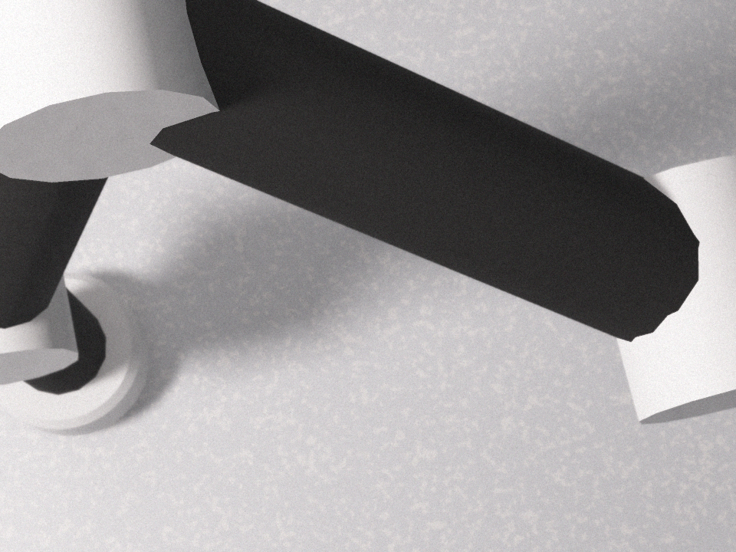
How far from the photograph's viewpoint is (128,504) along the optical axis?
73.9 cm

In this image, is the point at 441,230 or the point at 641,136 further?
the point at 641,136

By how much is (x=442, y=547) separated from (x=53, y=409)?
0.203 m

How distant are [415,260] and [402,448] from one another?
9.8 centimetres

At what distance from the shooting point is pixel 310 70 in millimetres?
372

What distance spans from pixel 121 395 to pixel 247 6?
1.242ft

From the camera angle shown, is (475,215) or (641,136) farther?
(641,136)

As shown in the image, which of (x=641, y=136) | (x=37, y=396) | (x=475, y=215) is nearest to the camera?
(x=475, y=215)

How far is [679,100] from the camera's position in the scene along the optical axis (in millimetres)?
782

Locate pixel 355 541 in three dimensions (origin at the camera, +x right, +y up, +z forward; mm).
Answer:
(-6, -132, 733)

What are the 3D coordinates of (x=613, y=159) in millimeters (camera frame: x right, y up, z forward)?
(129, 61, 775)

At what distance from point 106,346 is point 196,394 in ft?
0.184

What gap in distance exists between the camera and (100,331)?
710 mm

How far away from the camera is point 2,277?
0.505m

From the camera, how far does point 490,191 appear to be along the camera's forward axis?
389mm

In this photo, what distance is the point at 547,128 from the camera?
2.559ft

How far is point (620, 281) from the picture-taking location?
0.406 metres

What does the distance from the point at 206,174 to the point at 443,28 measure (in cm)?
14.9

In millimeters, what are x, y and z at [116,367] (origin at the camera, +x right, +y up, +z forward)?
(-123, -45, 719)

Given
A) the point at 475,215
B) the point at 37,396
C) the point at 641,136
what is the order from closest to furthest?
the point at 475,215, the point at 37,396, the point at 641,136

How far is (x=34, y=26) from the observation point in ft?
1.123

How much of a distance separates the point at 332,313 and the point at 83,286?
4.99 inches

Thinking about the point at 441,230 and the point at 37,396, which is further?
the point at 37,396
